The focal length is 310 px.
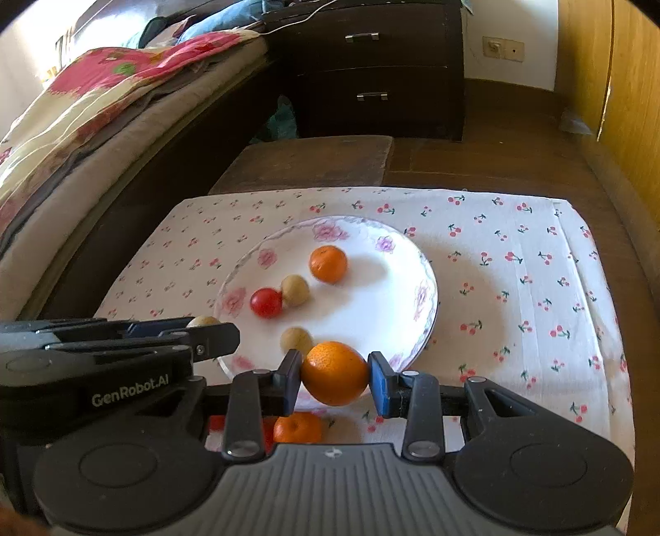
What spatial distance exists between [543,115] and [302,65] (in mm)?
935

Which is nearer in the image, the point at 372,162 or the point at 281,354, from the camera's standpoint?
the point at 281,354

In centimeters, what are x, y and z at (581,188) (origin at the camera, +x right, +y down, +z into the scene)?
(70.5, -28.2, 63.0)

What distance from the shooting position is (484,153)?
0.770m

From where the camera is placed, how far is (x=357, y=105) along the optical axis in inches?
31.46

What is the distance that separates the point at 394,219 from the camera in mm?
319

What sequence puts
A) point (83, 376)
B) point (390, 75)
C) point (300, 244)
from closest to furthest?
1. point (83, 376)
2. point (300, 244)
3. point (390, 75)

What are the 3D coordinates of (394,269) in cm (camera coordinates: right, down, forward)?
(5.3, -1.6, 26.3)

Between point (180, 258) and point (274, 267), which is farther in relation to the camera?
point (180, 258)

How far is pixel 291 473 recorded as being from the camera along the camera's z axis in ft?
0.168

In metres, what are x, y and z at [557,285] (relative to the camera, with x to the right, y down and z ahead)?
(0.205, -0.003, 0.227)

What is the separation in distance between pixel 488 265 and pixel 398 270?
87 mm

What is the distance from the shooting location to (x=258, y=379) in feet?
0.321

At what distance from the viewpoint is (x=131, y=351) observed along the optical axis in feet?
0.316

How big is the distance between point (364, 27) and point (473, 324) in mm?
801

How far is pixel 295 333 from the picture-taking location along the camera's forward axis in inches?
8.96

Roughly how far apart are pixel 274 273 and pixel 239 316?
0.055 m

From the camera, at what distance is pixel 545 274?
0.236m

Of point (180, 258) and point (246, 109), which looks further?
point (246, 109)

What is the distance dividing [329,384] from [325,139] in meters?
0.444

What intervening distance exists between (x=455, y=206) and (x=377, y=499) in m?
0.315

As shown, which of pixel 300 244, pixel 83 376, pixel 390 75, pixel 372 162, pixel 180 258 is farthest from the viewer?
pixel 390 75

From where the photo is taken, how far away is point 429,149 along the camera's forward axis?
815 mm
